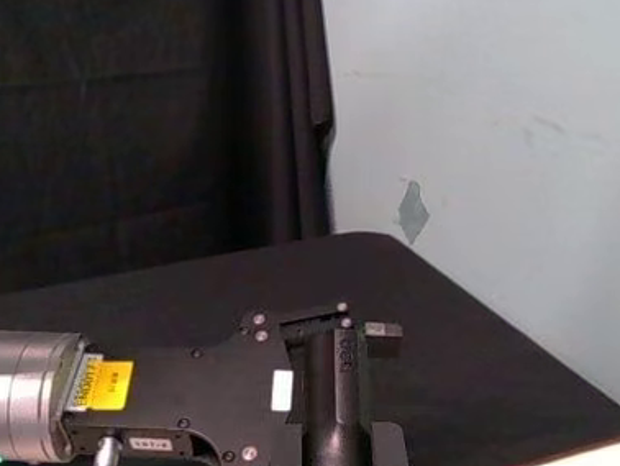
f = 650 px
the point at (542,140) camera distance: 0.50 m.
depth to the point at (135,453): 0.28 m.
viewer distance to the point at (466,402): 0.47 m.
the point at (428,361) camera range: 0.52 m.
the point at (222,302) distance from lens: 0.64 m.
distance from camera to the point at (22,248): 0.88 m.
